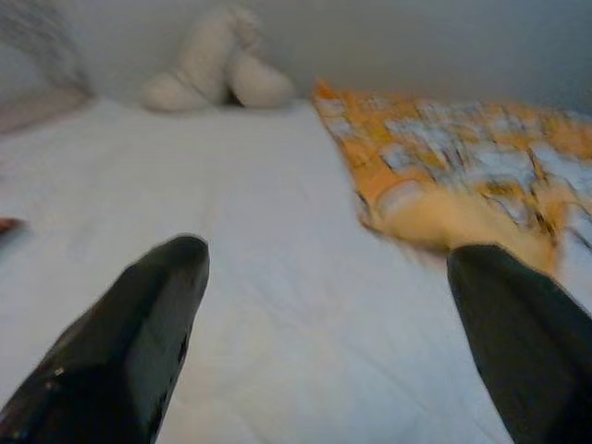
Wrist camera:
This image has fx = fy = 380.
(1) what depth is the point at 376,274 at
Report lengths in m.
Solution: Maybe 0.428 m.
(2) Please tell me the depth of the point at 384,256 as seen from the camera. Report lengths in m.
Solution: It's 0.456 m away.
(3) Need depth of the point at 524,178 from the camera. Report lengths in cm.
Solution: It's about 68.9 cm away.
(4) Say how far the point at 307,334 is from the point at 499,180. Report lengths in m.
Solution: Estimated: 0.516 m.
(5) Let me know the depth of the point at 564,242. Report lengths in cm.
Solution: The camera is 42.4 cm from the point at 564,242.
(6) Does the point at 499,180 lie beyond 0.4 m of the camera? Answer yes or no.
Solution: Yes.
